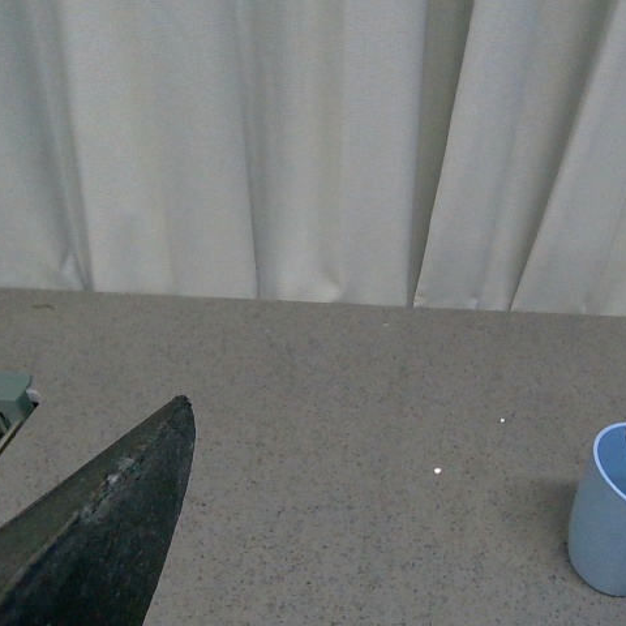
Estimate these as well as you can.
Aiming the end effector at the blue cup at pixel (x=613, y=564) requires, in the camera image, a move down.
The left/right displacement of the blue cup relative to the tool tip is 15.6 centimeters right.
